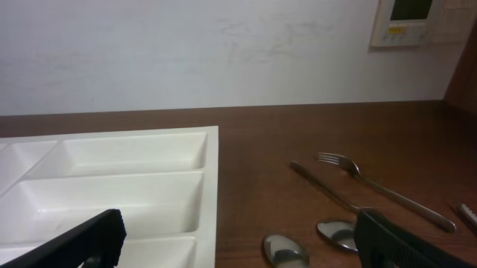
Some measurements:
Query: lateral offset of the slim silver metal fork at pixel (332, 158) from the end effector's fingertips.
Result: right: 16.2 centimetres
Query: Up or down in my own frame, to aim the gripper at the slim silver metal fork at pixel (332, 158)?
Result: down
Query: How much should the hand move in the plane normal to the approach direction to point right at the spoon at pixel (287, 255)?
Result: right: 5.5 centimetres; down: 16.1 centimetres
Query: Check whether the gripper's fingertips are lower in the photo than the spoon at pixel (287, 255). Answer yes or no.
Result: no
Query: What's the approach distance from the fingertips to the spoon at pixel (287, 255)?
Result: 11.3 centimetres
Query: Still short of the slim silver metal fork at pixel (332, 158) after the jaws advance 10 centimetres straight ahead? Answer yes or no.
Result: yes
